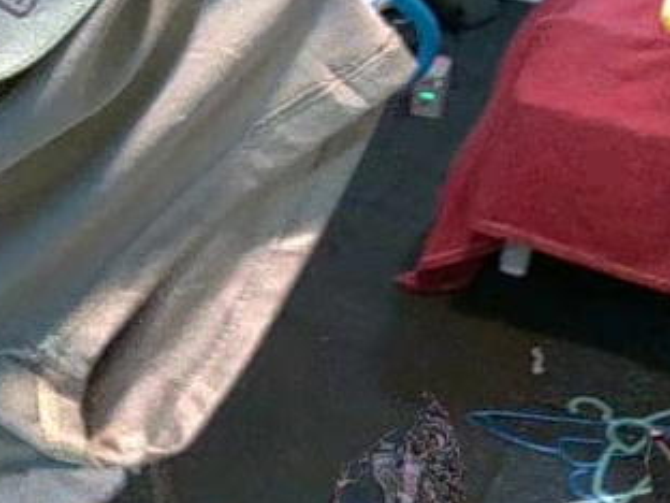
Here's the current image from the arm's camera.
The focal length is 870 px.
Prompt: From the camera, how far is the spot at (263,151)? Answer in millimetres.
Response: 306 millimetres

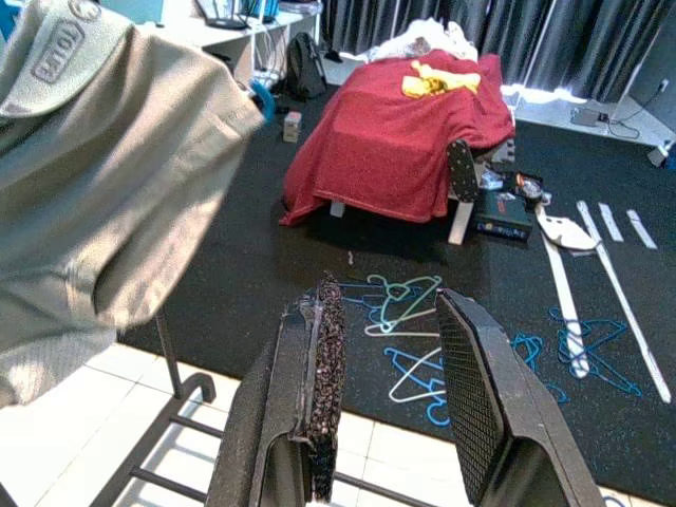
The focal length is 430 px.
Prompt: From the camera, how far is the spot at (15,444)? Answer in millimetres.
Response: 832 millimetres

